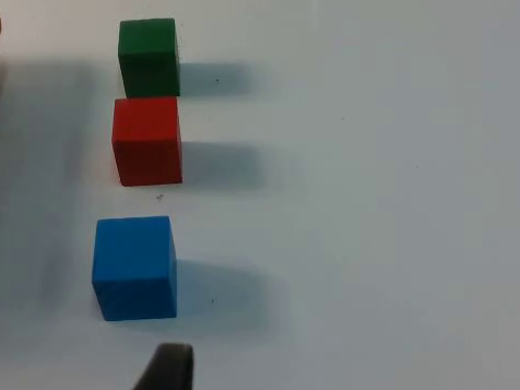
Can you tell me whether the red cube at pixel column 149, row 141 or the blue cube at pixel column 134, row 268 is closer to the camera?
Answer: the blue cube
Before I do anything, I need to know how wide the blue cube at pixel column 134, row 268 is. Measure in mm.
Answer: 52 millimetres
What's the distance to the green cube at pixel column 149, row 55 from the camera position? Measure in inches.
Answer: 22.3 inches
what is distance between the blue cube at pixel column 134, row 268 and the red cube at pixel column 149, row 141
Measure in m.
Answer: 0.117 metres
